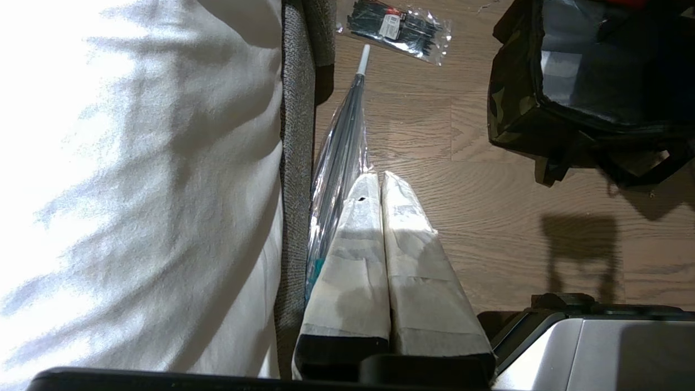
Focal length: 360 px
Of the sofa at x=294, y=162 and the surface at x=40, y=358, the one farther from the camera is the sofa at x=294, y=162.
